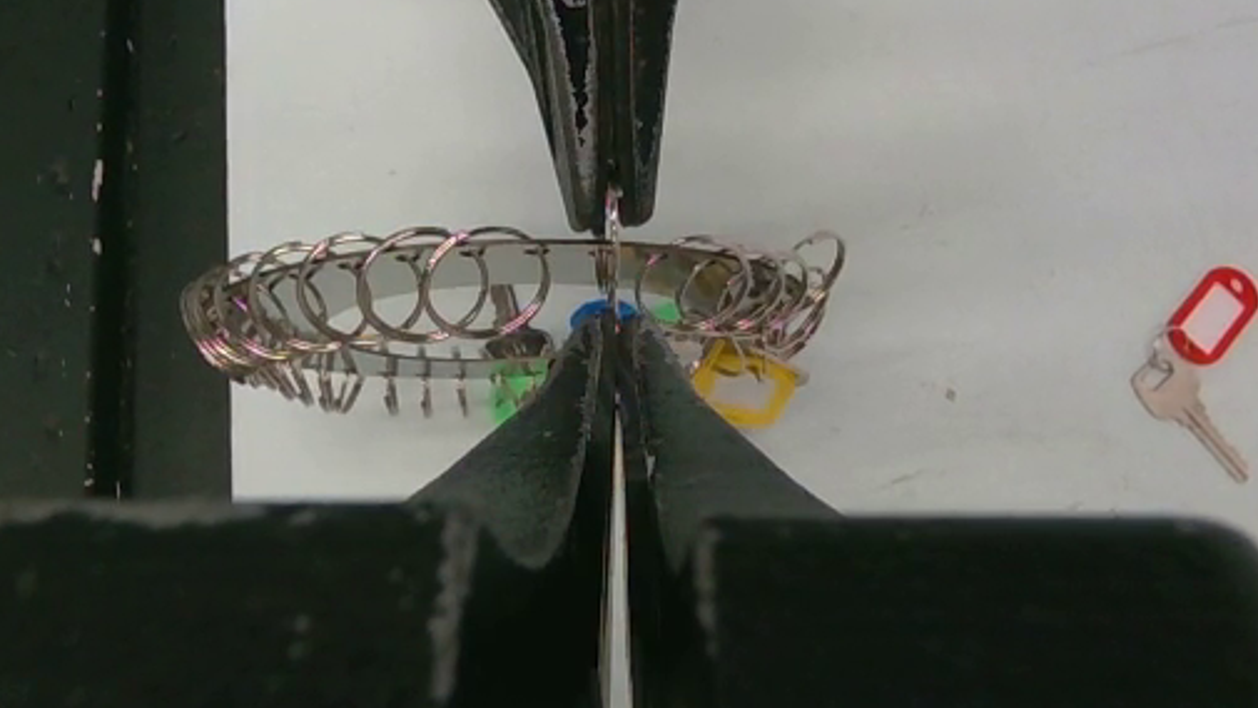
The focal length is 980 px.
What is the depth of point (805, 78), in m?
0.390
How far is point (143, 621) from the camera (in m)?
0.032
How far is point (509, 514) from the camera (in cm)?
7.6
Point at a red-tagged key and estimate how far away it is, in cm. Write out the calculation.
Pixel: (1216, 312)
Edges: (1188, 295), (1239, 335)
Apparent size = √((1239 - 1188)² + (335 - 295)²) = 65 px
True size ≈ 2.4 cm
Distance from the camera = focal length · true size / apparent size = 980 · 2.4 / 65 = 36.2 cm
